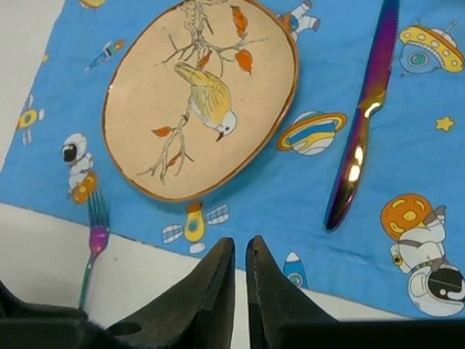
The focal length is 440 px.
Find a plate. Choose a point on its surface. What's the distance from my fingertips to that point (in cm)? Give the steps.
Where the fingertips would meet: pixel (240, 246), depth ≈ 14.9 cm
Plate: pixel (201, 93), depth ≈ 40.0 cm
Ahead = object depth - fingertip depth = 40.0 - 14.9 = 25.1 cm
Right of the fingertips ≈ -4.5 cm
Down from the fingertips ≈ -10.8 cm
Total distance = √(ahead² + right² + down²) = √(25.1² + (-4.5)² + (-10.8)²) = 27.7 cm
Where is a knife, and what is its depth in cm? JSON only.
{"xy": [378, 73], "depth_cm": 33.8}
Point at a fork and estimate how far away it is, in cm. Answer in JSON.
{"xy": [97, 208], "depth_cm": 42.9}
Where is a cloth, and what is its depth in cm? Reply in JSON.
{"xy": [458, 222], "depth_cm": 28.8}
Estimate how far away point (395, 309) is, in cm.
29.1
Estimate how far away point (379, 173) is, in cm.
31.9
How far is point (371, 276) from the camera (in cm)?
30.3
